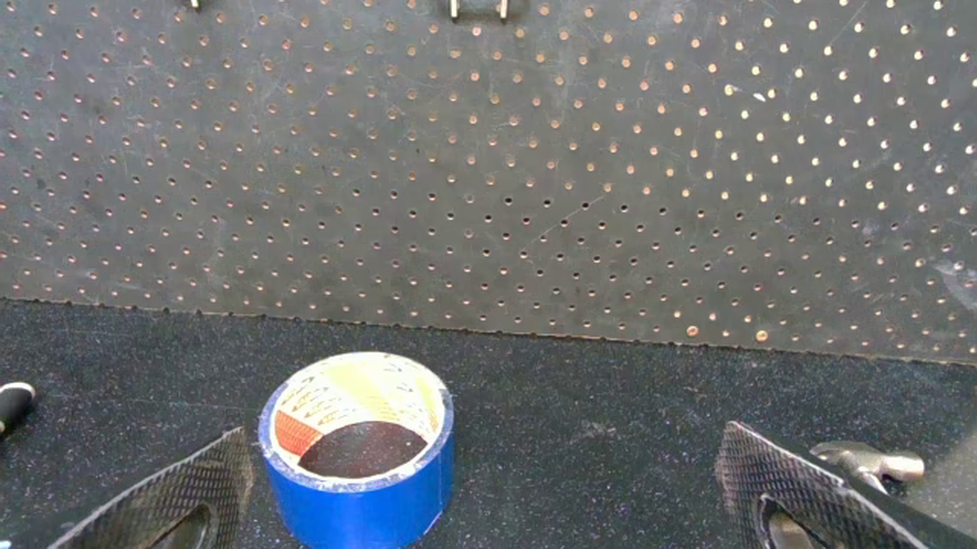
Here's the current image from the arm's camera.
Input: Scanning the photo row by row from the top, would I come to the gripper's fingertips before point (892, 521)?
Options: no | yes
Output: yes
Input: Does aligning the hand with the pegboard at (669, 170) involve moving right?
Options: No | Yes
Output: Yes
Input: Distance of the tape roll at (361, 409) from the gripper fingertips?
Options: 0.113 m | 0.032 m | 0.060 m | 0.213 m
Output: 0.213 m
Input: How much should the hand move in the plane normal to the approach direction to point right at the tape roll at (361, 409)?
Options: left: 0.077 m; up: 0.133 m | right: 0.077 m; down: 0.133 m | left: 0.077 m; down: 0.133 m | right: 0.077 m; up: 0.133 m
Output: left: 0.077 m; down: 0.133 m
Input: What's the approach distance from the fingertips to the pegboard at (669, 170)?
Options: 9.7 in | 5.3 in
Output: 9.7 in
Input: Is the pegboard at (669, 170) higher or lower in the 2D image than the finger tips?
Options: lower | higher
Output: higher
